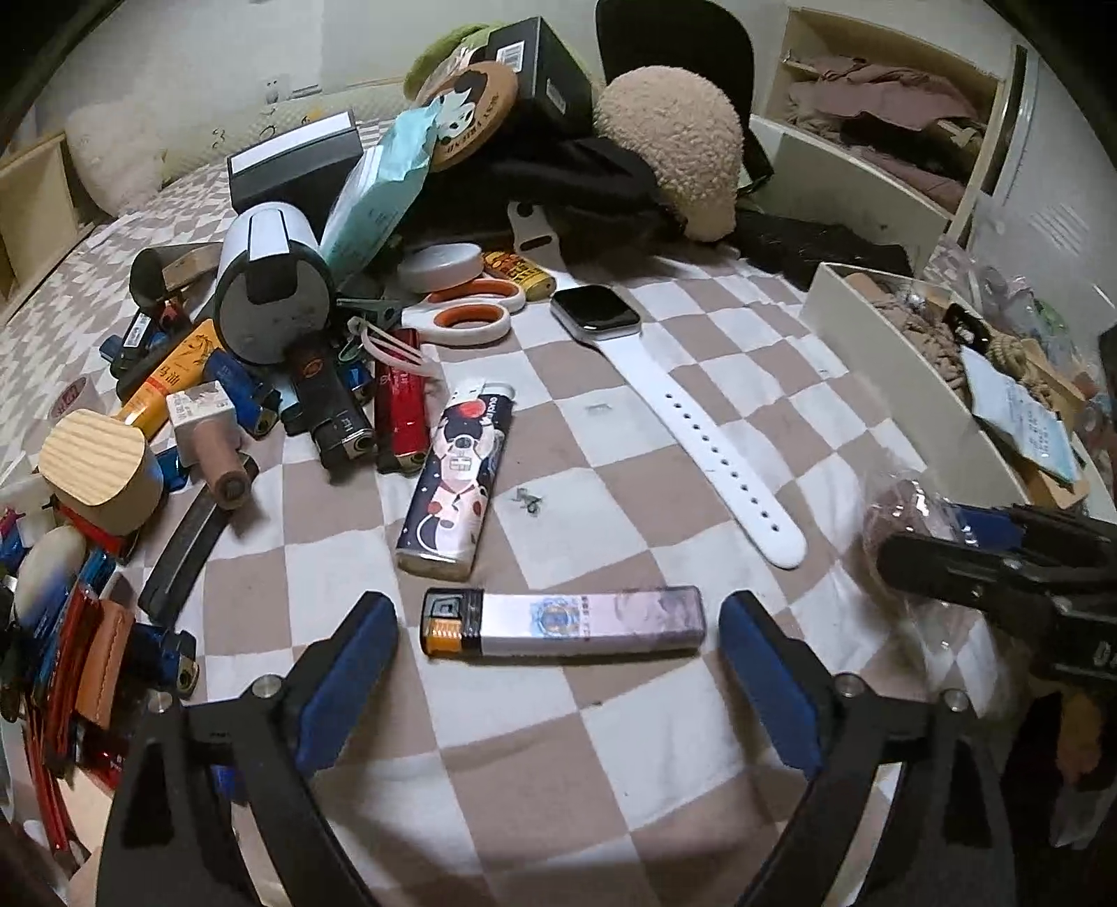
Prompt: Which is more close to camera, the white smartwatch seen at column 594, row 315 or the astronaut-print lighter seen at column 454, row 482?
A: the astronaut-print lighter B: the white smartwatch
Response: A

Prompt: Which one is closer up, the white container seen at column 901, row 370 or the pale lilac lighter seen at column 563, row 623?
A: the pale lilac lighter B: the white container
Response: A

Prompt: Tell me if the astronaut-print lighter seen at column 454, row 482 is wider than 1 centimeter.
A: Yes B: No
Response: A

